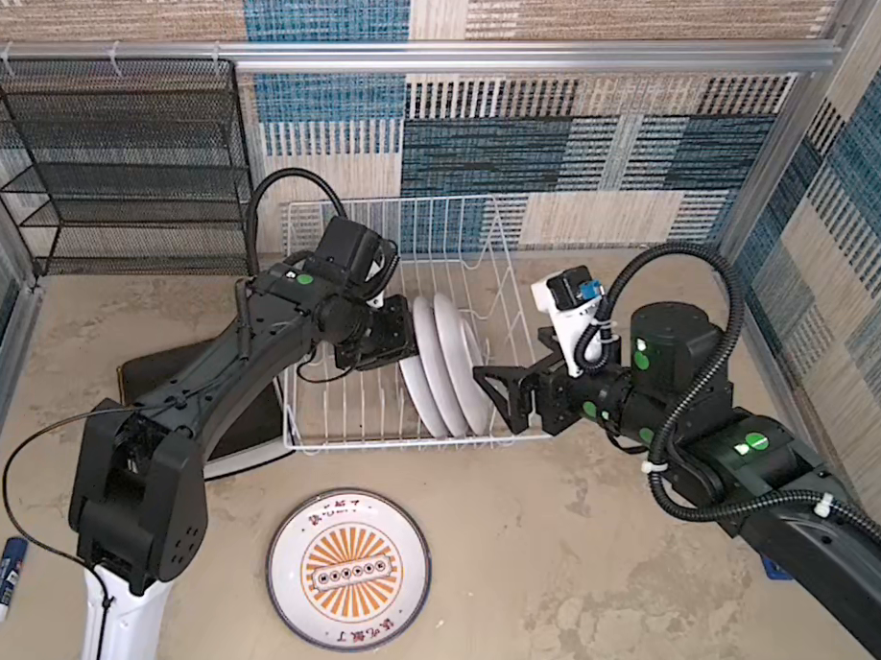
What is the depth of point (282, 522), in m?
0.914
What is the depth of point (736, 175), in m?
1.157
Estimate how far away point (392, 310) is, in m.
0.828
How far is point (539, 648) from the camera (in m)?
0.840
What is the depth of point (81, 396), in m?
1.059
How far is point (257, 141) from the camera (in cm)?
109.0
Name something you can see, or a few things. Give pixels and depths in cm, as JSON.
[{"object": "black mesh shelf rack", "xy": [80, 153], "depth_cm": 109.7}]
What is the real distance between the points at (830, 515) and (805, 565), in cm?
3.8
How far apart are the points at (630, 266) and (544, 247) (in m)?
0.673
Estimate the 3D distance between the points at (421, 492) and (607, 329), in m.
0.408
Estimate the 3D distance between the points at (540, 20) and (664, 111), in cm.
25.5
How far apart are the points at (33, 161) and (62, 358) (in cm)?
29.5
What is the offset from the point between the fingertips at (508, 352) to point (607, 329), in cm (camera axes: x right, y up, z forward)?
6.0, 2.4, -12.1
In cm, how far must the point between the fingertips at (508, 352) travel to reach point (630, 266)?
17.9
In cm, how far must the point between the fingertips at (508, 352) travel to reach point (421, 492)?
28.5
